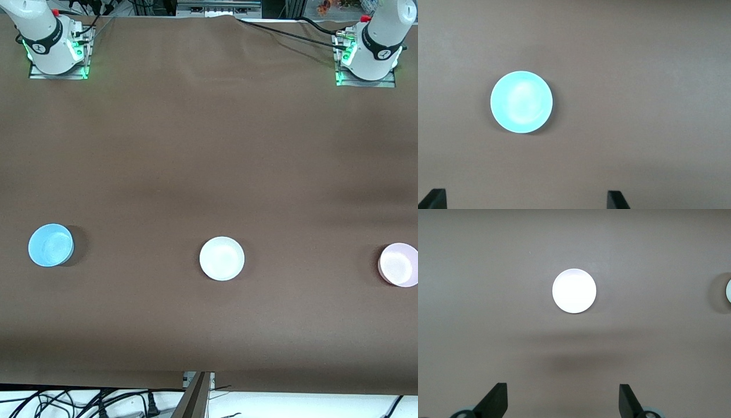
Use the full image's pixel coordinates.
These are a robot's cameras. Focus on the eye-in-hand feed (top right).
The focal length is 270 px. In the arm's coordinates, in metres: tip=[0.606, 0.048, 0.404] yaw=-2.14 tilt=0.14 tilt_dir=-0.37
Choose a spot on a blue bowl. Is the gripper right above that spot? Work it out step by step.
Blue bowl: at (521, 103)
Going straight down, the gripper lands at: (546, 130)
Error right in the picture: about -0.051 m
Error up in the picture: about 0.058 m
Picture right, in the arm's axes = (cos(yaw), sin(yaw)) = (cos(-2.14), sin(-2.14)) = (-0.539, -0.842)
Picture up, in the arm's axes = (-sin(yaw), cos(yaw)) = (0.842, -0.539)
Move = error right * picture right + error up * picture up = -0.051 * (-0.539, -0.842) + 0.058 * (0.842, -0.539) = (0.076, 0.012) m
New position = tip + move = (0.606, 0.048) + (0.076, 0.012) = (0.682, 0.060) m
Distance to move = sqrt(0.076^2 + 0.012^2) = 0.077 m
Lined up (within 0.02 m)? 0.077 >= 0.02, so no
